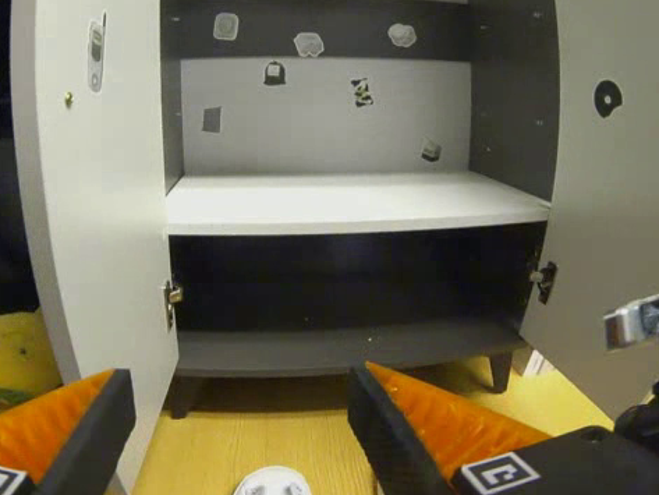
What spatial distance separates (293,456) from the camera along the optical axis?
0.512 m

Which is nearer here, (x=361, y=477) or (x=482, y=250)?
(x=361, y=477)

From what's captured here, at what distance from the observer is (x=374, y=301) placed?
0.660m

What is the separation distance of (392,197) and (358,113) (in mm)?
210

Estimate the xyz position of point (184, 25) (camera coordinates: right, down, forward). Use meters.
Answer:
(-0.217, -0.389, 0.584)

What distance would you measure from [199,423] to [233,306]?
7.85 inches

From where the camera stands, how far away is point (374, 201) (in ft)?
1.768

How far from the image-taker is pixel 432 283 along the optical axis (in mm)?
716

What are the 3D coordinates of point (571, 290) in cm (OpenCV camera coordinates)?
(28.2, 6.9, 46.1)

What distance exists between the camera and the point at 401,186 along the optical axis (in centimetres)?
62.6

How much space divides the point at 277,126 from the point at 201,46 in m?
0.191

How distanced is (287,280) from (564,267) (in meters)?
0.421

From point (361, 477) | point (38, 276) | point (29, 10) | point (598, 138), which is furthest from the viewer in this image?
point (361, 477)

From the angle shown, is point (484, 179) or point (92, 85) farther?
point (484, 179)

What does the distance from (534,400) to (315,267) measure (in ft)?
1.453

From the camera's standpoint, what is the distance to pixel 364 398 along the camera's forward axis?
0.473 ft

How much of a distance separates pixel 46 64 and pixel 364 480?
56.5cm

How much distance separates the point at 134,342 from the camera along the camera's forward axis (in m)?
0.334

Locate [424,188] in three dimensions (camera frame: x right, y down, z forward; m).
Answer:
(0.134, -0.088, 0.609)

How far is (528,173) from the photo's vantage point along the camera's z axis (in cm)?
56.2

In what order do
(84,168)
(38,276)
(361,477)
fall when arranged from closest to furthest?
(38,276) < (84,168) < (361,477)

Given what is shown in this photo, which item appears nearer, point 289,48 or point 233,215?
point 233,215

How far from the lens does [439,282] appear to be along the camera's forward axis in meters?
0.718
